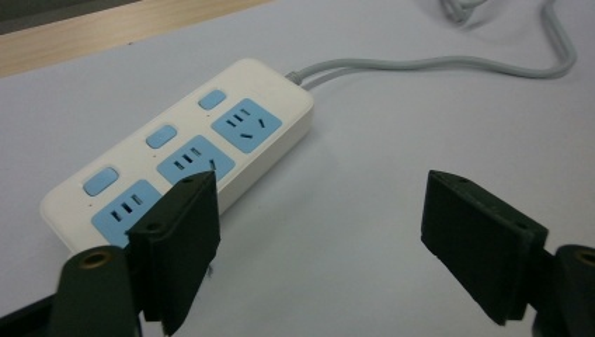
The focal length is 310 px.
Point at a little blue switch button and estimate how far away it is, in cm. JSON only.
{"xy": [105, 177], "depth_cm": 17.3}
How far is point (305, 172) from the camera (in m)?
0.216
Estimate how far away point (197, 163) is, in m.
0.180
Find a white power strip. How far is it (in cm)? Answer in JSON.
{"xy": [230, 129], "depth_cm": 19.4}
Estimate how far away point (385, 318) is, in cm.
17.0
